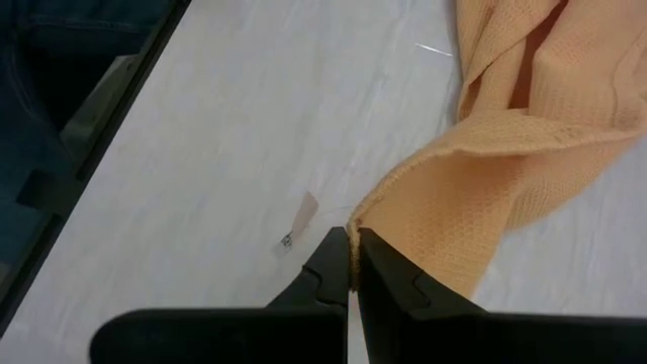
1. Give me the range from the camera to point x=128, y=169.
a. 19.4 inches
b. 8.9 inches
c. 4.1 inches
b. 8.9 inches
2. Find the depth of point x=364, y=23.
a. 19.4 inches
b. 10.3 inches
b. 10.3 inches
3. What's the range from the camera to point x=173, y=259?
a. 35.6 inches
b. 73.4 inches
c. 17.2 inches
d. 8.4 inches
d. 8.4 inches
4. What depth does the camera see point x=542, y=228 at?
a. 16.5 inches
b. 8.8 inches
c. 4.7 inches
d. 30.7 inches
b. 8.8 inches
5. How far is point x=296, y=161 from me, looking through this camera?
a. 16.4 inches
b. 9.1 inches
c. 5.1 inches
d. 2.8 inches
b. 9.1 inches
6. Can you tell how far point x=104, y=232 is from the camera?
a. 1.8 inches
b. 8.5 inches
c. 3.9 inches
b. 8.5 inches
